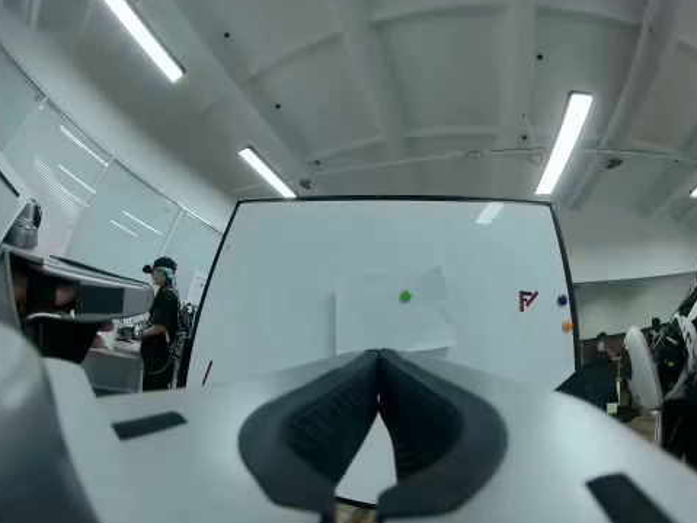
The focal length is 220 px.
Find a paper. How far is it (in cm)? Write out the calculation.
Pixel: (373, 318)
Edges: (336, 319), (447, 306)
Apparent span = sqrt((447 - 336)^2 + (319 - 306)^2) = 112 px
True span: about 30.5 cm
Distance from the camera = focal length * true span / apparent span = 220 * 30.5 / 112 = 59.9 cm
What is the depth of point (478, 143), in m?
2.896
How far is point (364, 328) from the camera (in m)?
0.564
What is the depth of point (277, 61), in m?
2.082
